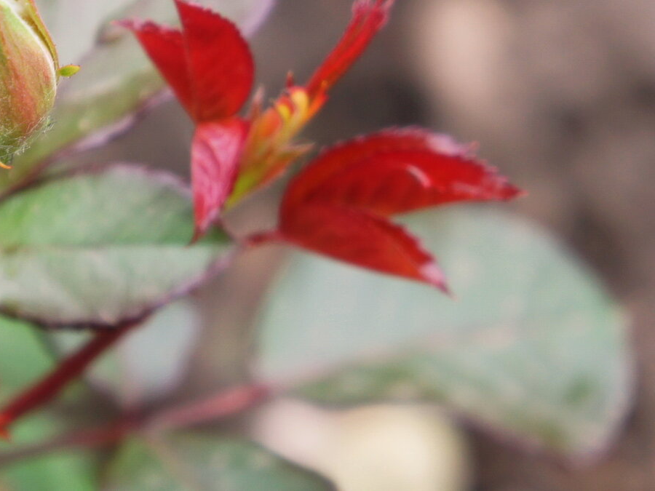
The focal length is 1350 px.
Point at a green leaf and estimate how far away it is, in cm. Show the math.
Pixel: (466, 342)
Edge pixels: (267, 311), (629, 353)
Apparent span = sqrt((629 - 267)^2 + (353 - 311)^2) = 364 px
Actual span: about 4.8 cm
Distance = focal length * actual span / apparent span = 1350 * 4.8 / 364 = 17.8 cm
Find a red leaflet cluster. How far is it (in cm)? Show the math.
Pixel: (338, 173)
Edge pixels: (125, 23), (446, 289)
Apparent span = sqrt((446 - 125)^2 + (289 - 23)^2) = 417 px
Actual span: about 3.5 cm
Distance = focal length * actual span / apparent span = 1350 * 3.5 / 417 = 11.3 cm
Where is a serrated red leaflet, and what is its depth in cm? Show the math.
Pixel: (383, 194)
Edge pixels: (279, 224), (494, 170)
Apparent span = sqrt((494 - 279)^2 + (224 - 170)^2) = 222 px
Actual span: about 1.9 cm
Distance = focal length * actual span / apparent span = 1350 * 1.9 / 222 = 11.6 cm
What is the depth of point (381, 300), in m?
0.180
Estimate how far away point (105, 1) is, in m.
0.124
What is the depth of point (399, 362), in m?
0.174
